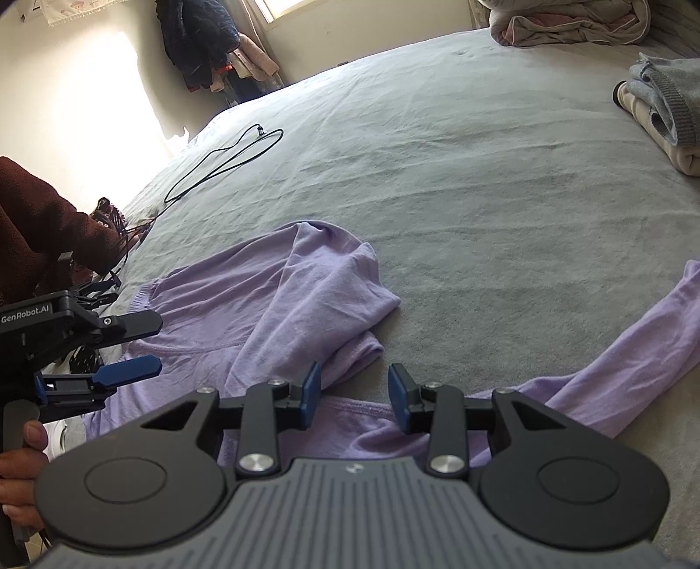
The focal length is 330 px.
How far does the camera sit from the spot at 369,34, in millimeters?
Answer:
About 1767 millimeters from the camera.
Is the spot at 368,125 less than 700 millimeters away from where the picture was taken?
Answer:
Yes
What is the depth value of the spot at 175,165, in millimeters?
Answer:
Its depth is about 1127 millimeters.
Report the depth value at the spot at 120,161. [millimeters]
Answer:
About 1532 millimeters from the camera.
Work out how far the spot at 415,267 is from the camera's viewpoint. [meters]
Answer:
0.229 meters, roughly.
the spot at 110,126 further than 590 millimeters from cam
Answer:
Yes
